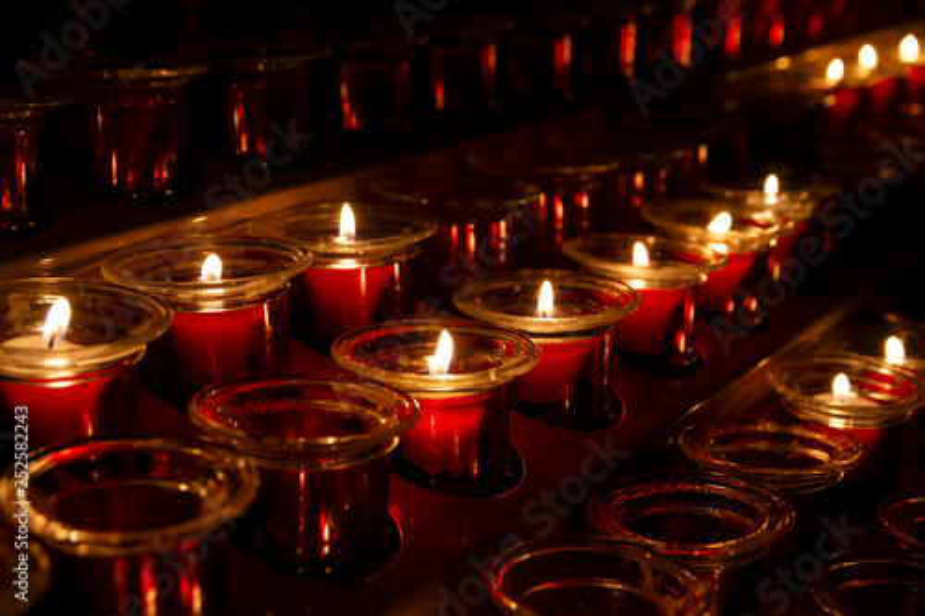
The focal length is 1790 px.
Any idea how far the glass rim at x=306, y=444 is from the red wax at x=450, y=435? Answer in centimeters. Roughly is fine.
Around 9 centimeters.
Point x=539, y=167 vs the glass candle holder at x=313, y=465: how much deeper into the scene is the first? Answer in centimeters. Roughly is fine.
Around 28 centimeters.
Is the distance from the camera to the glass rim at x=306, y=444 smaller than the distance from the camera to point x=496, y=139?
Yes.
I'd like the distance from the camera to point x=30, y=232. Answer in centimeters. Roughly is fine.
Around 63 centimeters.
